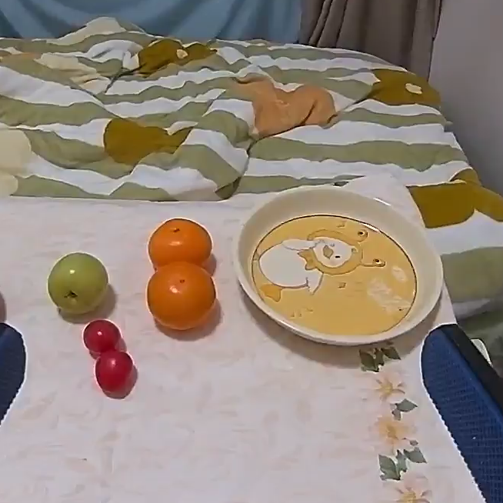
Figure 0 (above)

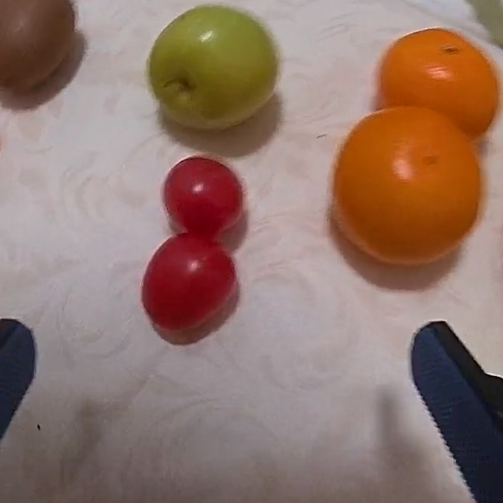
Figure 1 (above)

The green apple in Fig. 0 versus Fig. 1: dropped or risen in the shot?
dropped
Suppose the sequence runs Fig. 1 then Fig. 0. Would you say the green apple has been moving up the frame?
no
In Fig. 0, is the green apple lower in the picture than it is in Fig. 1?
yes
